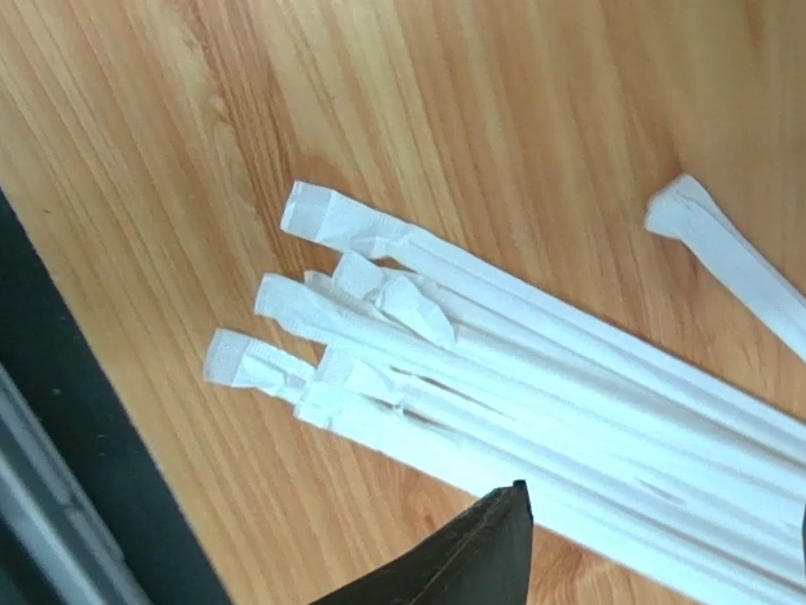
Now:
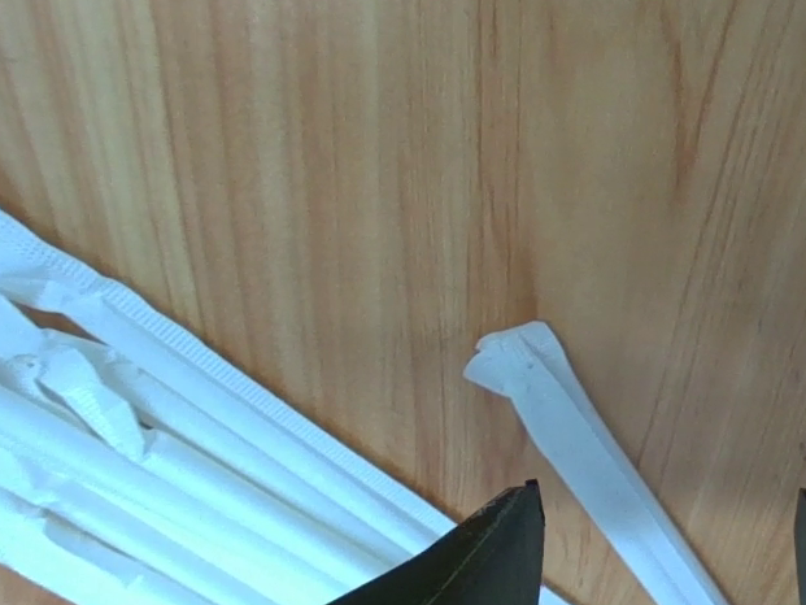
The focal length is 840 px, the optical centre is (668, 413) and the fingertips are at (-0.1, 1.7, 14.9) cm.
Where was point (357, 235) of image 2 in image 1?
[553, 151]
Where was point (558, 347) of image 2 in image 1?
[705, 192]
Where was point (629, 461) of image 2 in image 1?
[776, 270]
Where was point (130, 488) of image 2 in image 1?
[450, 369]
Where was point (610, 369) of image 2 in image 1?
[744, 200]
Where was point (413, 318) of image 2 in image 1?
[601, 201]
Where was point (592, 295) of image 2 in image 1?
[718, 146]
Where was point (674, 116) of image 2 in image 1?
out of view
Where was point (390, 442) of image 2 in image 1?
[604, 299]
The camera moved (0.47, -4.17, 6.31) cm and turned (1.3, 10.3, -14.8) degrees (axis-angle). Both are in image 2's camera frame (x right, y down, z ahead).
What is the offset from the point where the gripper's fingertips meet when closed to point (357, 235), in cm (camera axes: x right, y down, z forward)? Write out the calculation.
Match in image 1: (553, 151)
Lens distortion: small
Without the rotation = (553, 151) rotated by (-1.3, -10.3, 14.8) degrees = (469, 122)
Disparity in y = 122 - 235 = -113 px
Pixels from centre = 122 - 413 = -291 px
Depth = (focal length * move down - pixels from centre * move ahead) / disparity = (840 * (-4.17) - (-291) * 6.31) / (-113) = (-3502.8 - (-1836.21)) / (-113) = -1666.59 / (-113) = 14.7 cm
Right of the camera = (x - centre x) * depth / focal length = (357 - 668) * 14.7 / 840 = -5.4 cm
Down from the camera = (y - centre y) * depth / focal length = (235 - 413) * 14.7 / 840 = -3.1 cm
From the fingertips = (right, down, depth) - fingertips = (-5.4, -3.1, 14.7) - (-0.1, 1.7, 14.9) = (-5.3, -4.8, -0.2) cm
Between the fingers? no
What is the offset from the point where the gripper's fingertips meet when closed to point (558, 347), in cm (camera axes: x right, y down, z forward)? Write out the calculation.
Match in image 1: (705, 192)
Lens distortion: small
Without the rotation = (705, 192) rotated by (-1.3, -10.3, 14.8) degrees = (608, 209)
Disparity in y = 209 - 347 = -138 px
Pixels from centre = 209 - 413 = -204 px
Depth = (focal length * move down - pixels from centre * move ahead) / disparity = (840 * (-4.17) - (-204) * 6.31) / (-138) = (-3502.8 - (-1287.24)) / (-138) = -2215.56 / (-138) = 16.1 cm
Right of the camera = (x - centre x) * depth / focal length = (558 - 668) * 16.1 / 840 = -2.1 cm
Down from the camera = (y - centre y) * depth / focal length = (347 - 413) * 16.1 / 840 = -1.3 cm
From the fingertips = (right, down, depth) - fingertips = (-2.1, -1.3, 16.1) - (-0.1, 1.7, 14.9) = (-2.0, -3.0, 1.2) cm
Between the fingers? no
